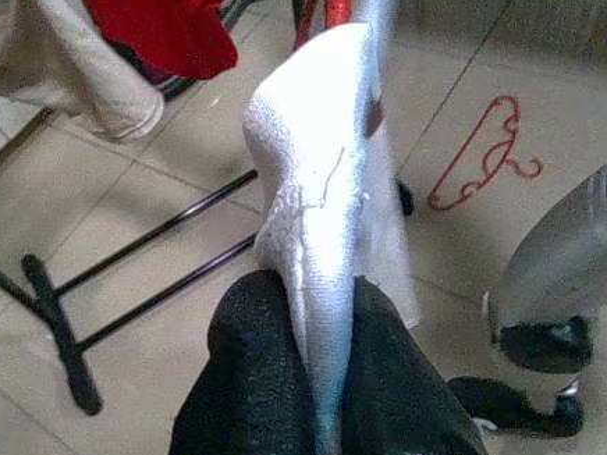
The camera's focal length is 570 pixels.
Please tell me the depth of pixel x=35, y=319 as seen from the camera. (Unit: inches) Just the number.

39.4

Checking: how far is pixel x=532, y=388 from my camera right now? (Unit: inches) Just the number.

24.8

What depth would a depth sensor at the camera report for pixel x=102, y=91? (Unit: inches) Just the number.

23.5

Measured from the camera, is pixel x=267, y=393 farther than pixel x=120, y=310?

no

distance pixel x=35, y=319 and pixel x=120, y=310
(Unit: inches) Just the number.

6.7

